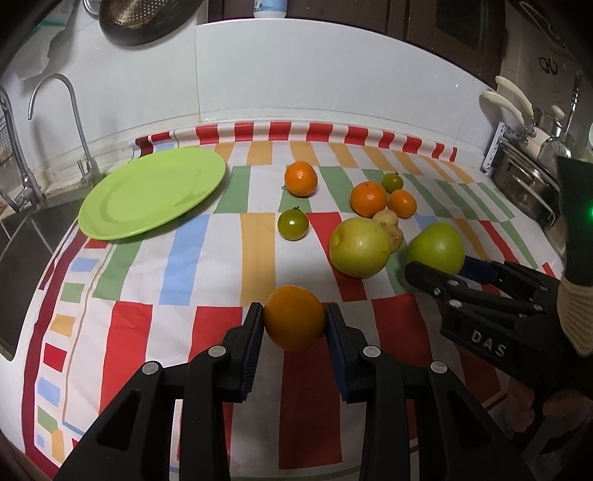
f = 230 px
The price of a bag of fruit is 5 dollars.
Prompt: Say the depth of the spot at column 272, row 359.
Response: 0.138m, roughly.

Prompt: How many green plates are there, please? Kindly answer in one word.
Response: One

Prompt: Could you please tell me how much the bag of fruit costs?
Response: The bag of fruit costs 5 dollars.

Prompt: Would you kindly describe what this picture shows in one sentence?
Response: A gripper holds a round orange fruit above a colorful striped cloth, with more fruit, a green plate and another robotic gripper nearby.

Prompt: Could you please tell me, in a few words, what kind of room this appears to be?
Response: A kitchen with a sink

